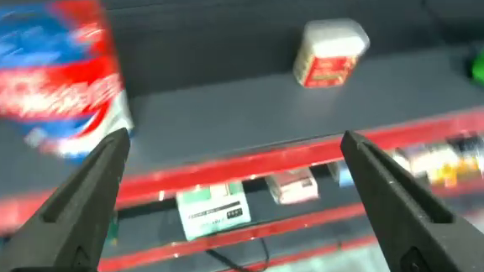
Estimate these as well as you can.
Q1. Is the small cotton swab box at 330,53 most distant from the left or right edge of the photo? Answer in JSON.
A1. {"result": "left"}

Q2. Would turning the camera right reduce the error in centring the small cotton swab box at 330,53? Answer in JSON.
A2. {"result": "yes"}

